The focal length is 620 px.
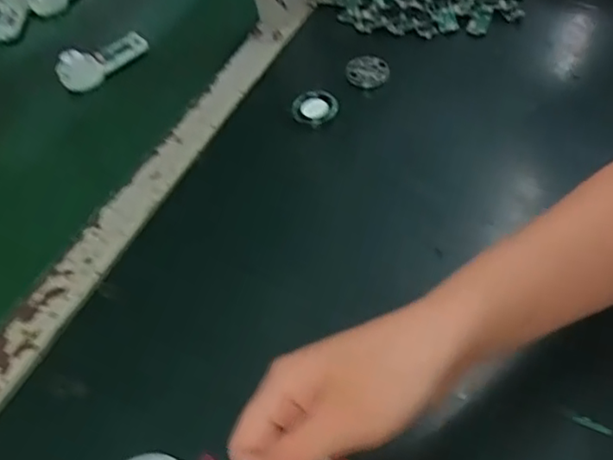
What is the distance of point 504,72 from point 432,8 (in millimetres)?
103

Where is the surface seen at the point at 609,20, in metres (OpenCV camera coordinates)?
(0.312, -0.215, 0.605)

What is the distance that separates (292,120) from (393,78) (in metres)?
0.119

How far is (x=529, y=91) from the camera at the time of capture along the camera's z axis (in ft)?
1.986

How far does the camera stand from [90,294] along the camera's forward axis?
46.4 centimetres

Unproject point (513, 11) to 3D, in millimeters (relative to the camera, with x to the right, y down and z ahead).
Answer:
(215, -224, 624)

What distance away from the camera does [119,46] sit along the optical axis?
692 mm

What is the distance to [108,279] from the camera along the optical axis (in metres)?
0.468

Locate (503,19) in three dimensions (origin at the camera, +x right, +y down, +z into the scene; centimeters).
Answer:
(20.6, -21.6, 62.5)

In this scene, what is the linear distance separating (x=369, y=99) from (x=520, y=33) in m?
0.177

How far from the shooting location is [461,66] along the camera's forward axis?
0.614 m

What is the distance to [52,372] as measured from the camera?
417 millimetres

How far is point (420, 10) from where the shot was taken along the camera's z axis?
0.639 m

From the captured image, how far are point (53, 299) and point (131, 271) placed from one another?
0.185 ft

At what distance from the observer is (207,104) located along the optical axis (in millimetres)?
612

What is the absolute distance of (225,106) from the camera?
23.97 inches
